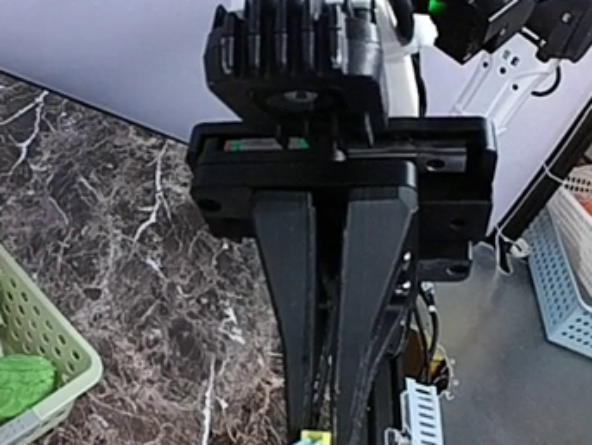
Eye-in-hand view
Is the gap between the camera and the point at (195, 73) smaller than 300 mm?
Nope
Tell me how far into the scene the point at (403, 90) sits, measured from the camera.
Approx. 185 mm
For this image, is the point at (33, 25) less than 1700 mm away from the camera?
Yep
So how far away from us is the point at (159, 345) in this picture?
Approx. 506 mm
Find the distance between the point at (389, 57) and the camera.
Approx. 151 mm
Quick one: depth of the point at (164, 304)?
Approx. 545 mm
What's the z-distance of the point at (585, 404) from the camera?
Approx. 711 mm
